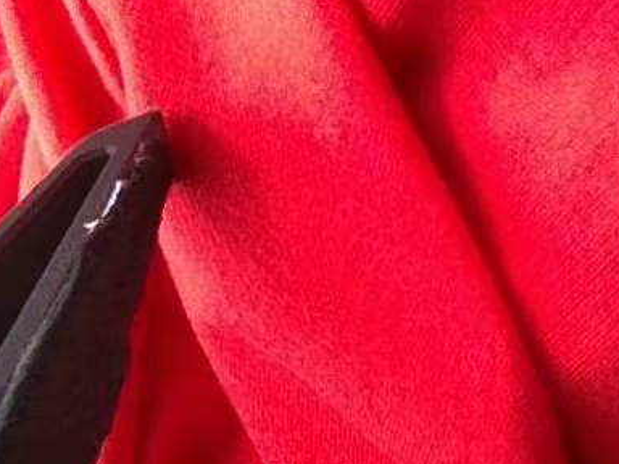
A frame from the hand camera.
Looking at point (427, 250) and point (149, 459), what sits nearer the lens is point (427, 250).
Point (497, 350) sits 10.7 centimetres from the camera.
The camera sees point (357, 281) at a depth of 11.2 centimetres.
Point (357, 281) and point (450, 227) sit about 1.1 centimetres from each other.
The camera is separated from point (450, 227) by 10.9 centimetres.
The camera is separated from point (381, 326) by 11.1 centimetres.
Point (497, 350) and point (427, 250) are 1.3 centimetres apart.
